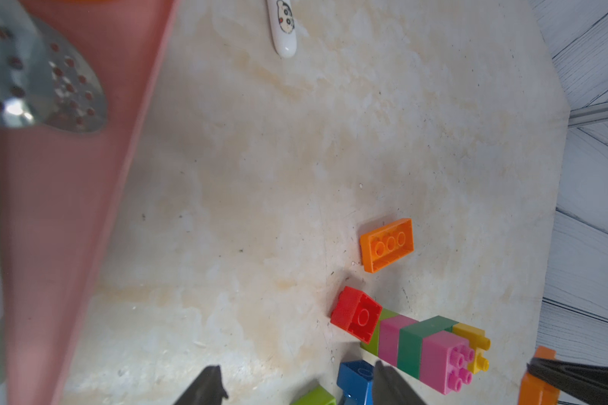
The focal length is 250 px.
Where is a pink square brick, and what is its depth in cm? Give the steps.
Location: (446, 357)
Opposite edges: (421, 360), (467, 364)
Apparent span = sqrt((467 - 421)^2 + (364 - 360)^2) = 46 px
True span ≈ 3.2 cm
Depth = focal length * true span / apparent span = 250 * 3.2 / 46 = 17.4 cm
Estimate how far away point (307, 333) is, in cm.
20.1
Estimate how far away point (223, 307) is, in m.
0.161
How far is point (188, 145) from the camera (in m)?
0.143
